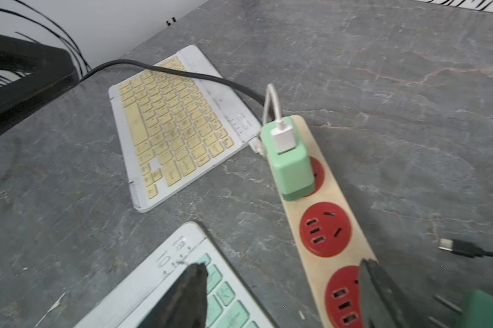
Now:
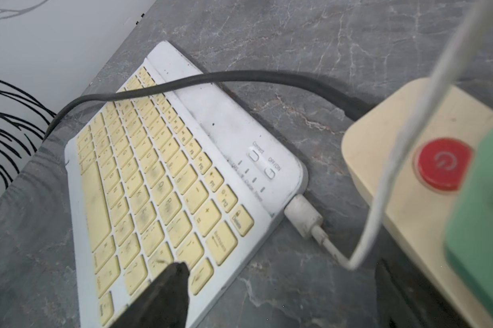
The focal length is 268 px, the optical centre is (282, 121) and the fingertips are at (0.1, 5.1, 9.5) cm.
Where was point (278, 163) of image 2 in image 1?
[251, 123]
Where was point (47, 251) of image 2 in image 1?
[94, 144]
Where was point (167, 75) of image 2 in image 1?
[194, 67]
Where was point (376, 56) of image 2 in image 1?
[306, 92]
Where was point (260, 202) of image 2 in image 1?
[238, 136]
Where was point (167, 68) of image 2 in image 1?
[195, 63]
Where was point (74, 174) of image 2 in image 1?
[117, 106]
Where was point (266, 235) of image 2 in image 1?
[238, 149]
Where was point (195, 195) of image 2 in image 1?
[204, 129]
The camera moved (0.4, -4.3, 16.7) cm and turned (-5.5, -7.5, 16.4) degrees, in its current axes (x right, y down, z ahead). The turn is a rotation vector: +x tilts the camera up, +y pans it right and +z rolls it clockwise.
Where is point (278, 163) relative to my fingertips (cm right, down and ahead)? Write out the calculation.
Same point in image 1: (251, 123)
Lens distortion: small
Corrected for the turn = (251, 123) rotated by (5.5, 7.5, -16.4) degrees = (284, 101)
Parallax in y = 101 - 163 = -62 px
Pixels from centre = 101 - 121 = -20 px
Depth = (focal length × move down - pixels from centre × move ahead) / parallax = (268 × (-4.3) - (-20) × 16.7) / (-62) = (-1152.4 - (-334)) / (-62) = -818.4 / (-62) = 13.2 cm
Right of the camera ≈ -0.2 cm
Down from the camera ≈ 1.9 cm
From the fingertips = (right, down, depth) - fingertips = (-0.2, 1.9, 13.2) - (0.1, 5.1, 9.5) = (-0.3, -3.2, 3.7) cm
Between the fingers? no
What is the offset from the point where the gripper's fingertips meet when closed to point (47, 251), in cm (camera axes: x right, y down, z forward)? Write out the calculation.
Same point in image 1: (94, 144)
Lens distortion: small
Corrected for the turn = (94, 144) rotated by (5.5, 7.5, -16.4) degrees = (153, 161)
Parallax in x = 153 - 47 = 106 px
Pixels from centre = 153 - 282 = -129 px
Depth = (focal length × move right - pixels from centre × move ahead) / parallax = (268 × 0.4 - (-129) × 16.7) / 106 = (107.2 - (-2154.3)) / 106 = 2261.5 / 106 = 21.3 cm
Right of the camera ≈ -18.7 cm
Down from the camera ≈ 9.7 cm
From the fingertips = (right, down, depth) - fingertips = (-18.7, 9.7, 21.3) - (0.1, 5.1, 9.5) = (-18.8, 4.6, 11.8) cm
Between the fingers? no
